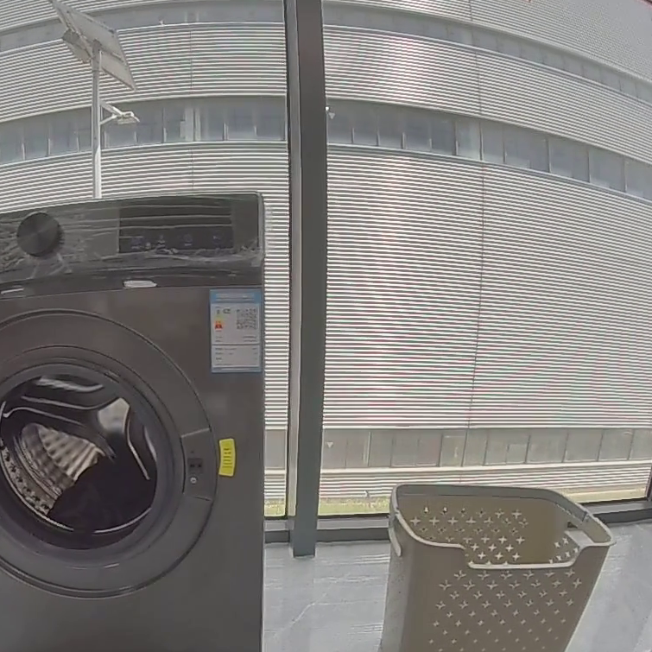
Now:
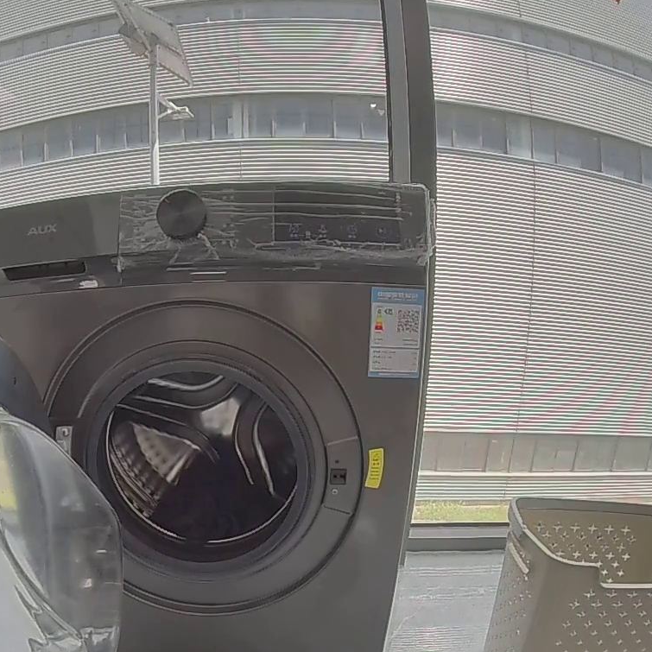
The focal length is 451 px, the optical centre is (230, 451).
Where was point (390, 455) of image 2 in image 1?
[241, 445]
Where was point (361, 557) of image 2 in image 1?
[224, 542]
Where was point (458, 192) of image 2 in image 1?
[355, 193]
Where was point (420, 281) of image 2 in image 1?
[257, 281]
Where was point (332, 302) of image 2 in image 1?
[176, 306]
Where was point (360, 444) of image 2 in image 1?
[211, 435]
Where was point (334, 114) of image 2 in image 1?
[236, 122]
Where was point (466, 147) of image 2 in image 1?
[363, 149]
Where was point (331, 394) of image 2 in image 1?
[181, 390]
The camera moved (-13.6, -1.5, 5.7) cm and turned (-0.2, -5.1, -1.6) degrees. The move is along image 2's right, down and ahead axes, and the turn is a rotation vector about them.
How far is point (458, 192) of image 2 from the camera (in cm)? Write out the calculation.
In image 1: (355, 193)
Lens distortion: too large to triangulate
Depth ≈ 96.6 cm
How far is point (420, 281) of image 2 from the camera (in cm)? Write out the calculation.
In image 1: (257, 281)
Lens distortion: too large to triangulate
Depth ≈ 49.7 cm
